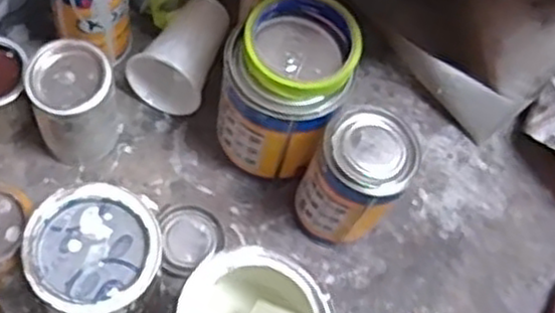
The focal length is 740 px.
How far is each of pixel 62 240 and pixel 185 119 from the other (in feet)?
0.691

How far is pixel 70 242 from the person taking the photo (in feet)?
1.785

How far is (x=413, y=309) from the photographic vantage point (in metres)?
0.677

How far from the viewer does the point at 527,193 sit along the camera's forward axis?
0.744 m

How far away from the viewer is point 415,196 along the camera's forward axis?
2.371 feet

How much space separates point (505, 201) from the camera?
740mm

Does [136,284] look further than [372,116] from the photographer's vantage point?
No

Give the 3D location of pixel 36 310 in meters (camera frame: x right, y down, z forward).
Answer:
(-0.205, 0.131, 0.619)

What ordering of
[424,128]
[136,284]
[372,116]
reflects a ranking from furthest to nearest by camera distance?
[424,128] > [372,116] > [136,284]

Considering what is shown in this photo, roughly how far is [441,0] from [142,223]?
42.2cm

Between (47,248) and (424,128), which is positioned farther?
(424,128)

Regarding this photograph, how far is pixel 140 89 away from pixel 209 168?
0.104 metres

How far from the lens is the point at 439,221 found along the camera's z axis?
71.4 cm

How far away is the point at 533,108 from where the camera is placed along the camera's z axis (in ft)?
2.479

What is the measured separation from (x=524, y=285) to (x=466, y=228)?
2.64 inches

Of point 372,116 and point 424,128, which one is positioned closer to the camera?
point 372,116

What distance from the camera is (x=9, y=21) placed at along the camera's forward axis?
2.416 feet

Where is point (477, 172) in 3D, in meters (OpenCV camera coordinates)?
(0.187, 0.014, 0.749)

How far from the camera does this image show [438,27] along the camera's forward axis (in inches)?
31.76

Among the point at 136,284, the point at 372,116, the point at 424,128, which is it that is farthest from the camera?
the point at 424,128

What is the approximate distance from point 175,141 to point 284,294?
19.6 cm

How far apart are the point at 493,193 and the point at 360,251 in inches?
5.79

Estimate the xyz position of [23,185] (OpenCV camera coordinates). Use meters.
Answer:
(-0.239, 0.028, 0.676)
